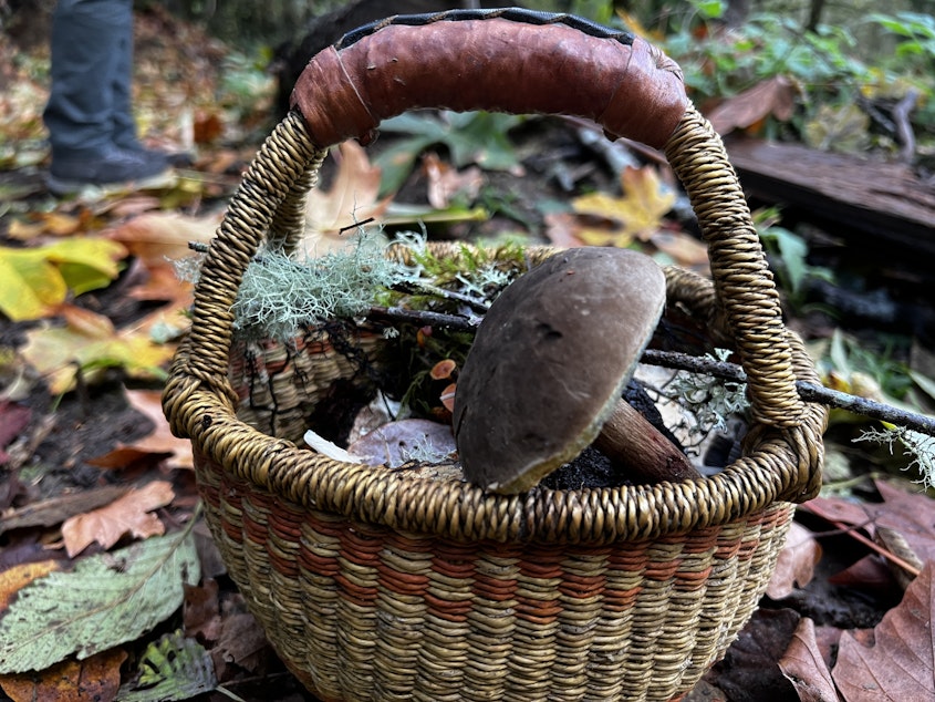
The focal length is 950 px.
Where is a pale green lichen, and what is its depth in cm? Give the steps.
Pixel: (313, 289)
Opposite edges: (231, 309), (411, 269)
Span in pixels = sqrt((411 - 231)**2 + (309 - 269)**2) = 184 px
True span ~ 8.5 cm
Depth = focal length * true span / span in pixels = 950 * 8.5 / 184 = 43.9 cm
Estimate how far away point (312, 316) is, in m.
0.44
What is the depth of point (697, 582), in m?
0.35
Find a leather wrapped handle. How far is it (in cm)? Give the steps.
Pixel: (491, 74)
Opposite edges: (302, 74), (681, 74)
Span in pixels = 681 - 302 = 379 px
True span ~ 14.0 cm
Depth = focal length * true span / span in pixels = 950 * 14.0 / 379 = 35.1 cm
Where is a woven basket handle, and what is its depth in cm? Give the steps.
Pixel: (502, 84)
Opposite edges: (277, 128), (737, 186)
Span in pixels = sqrt((737 - 277)**2 + (186 - 128)**2) = 464 px
True span ~ 17.2 cm
Depth = focal length * true span / span in pixels = 950 * 17.2 / 464 = 35.2 cm
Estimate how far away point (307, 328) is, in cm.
45.2
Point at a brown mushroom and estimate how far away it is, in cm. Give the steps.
Pixel: (562, 373)
Opposite edges: (500, 491), (626, 251)
Span in pixels = sqrt((626 - 500)**2 + (491 - 251)**2) = 271 px
True span ~ 9.1 cm
Depth = focal length * true span / span in pixels = 950 * 9.1 / 271 = 31.9 cm
